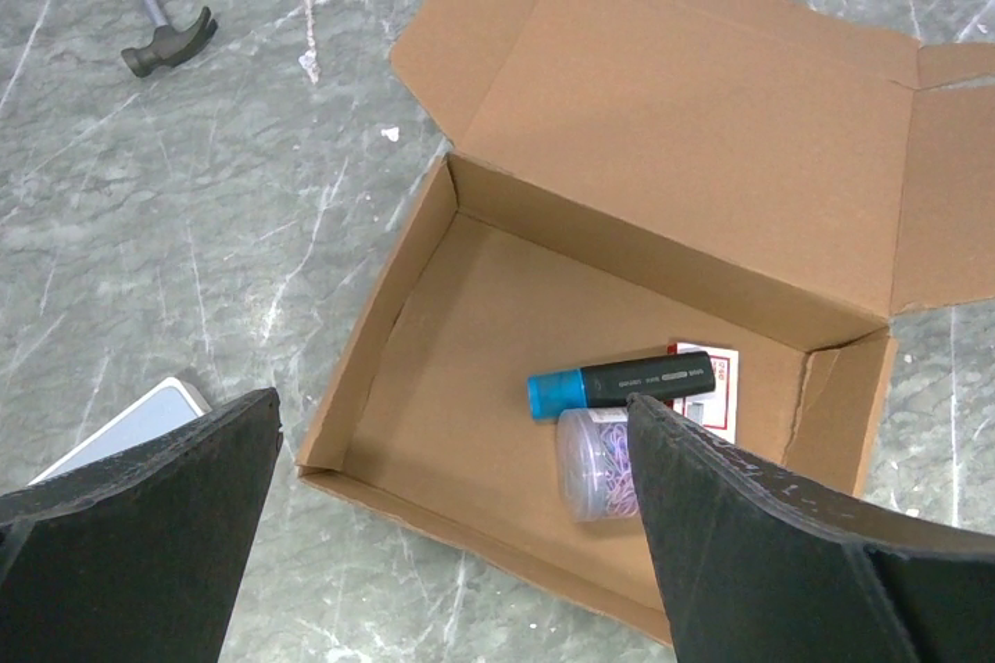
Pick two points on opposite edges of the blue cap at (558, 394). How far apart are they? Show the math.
True size: about 3.2 cm
Edge pixels: (529, 399), (585, 390)
Apparent size = sqrt((585 - 529)^2 + (399 - 390)^2) = 57 px
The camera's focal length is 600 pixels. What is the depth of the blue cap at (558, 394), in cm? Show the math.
Distance from the camera = focal length * true size / apparent size = 600 * 3.2 / 57 = 33.7 cm
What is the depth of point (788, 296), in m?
0.328
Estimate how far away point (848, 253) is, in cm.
32.9
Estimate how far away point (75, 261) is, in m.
0.372
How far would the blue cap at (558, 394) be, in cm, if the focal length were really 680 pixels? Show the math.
Distance from the camera = focal length * true size / apparent size = 680 * 3.2 / 57 = 38.2 cm
